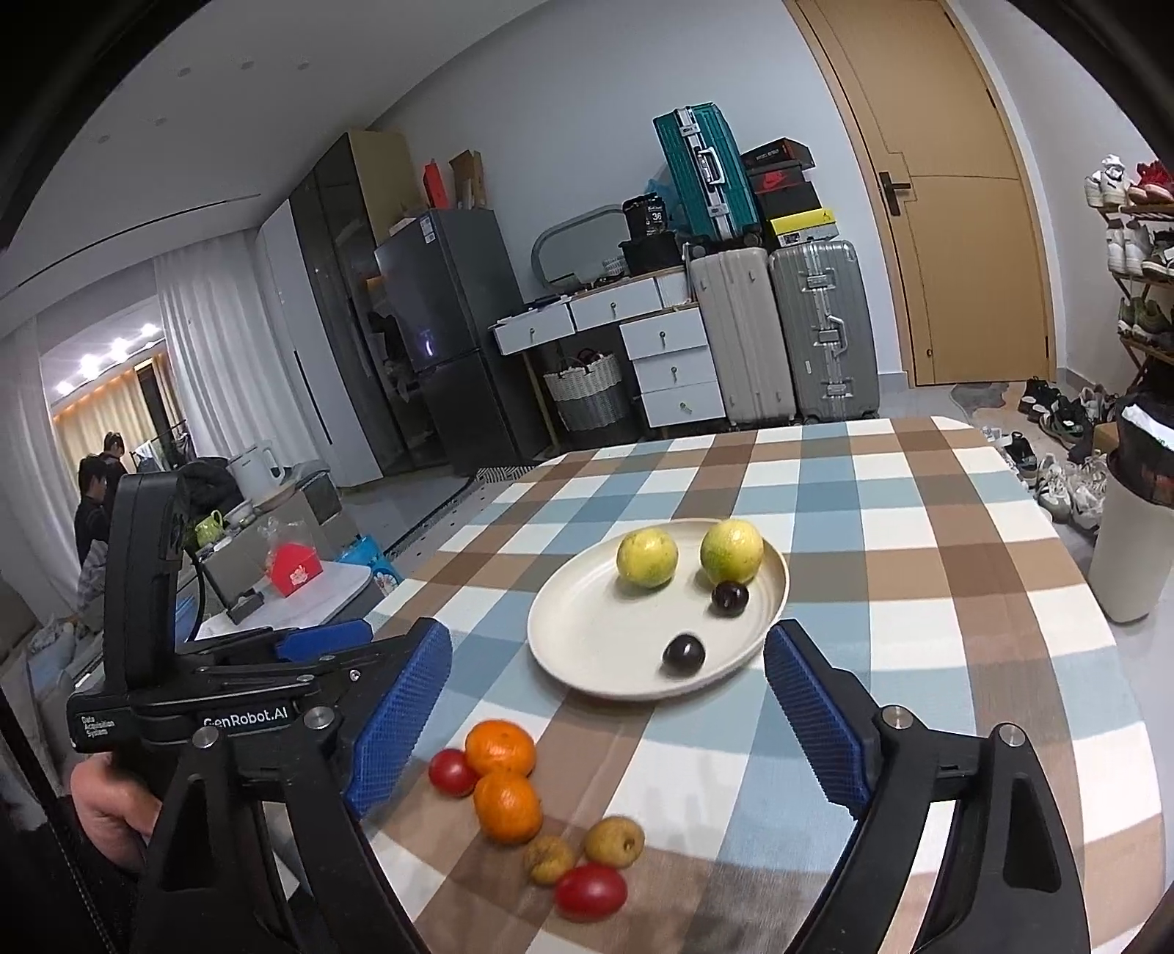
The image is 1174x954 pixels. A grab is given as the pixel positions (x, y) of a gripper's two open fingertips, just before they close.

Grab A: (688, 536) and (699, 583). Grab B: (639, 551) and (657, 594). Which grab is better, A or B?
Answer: B

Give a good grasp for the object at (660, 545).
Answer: [[605, 575], [696, 555]]

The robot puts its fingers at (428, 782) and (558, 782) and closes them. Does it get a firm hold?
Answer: Yes

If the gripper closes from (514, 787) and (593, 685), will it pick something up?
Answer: No

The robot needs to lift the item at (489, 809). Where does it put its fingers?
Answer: [[472, 818], [553, 735]]

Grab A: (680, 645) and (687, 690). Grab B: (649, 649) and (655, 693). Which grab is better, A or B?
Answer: A

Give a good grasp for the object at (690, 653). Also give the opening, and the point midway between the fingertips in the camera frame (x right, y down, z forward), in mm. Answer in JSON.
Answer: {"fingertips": [[653, 680], [710, 642]], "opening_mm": 47, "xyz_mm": [49, 100, 283]}

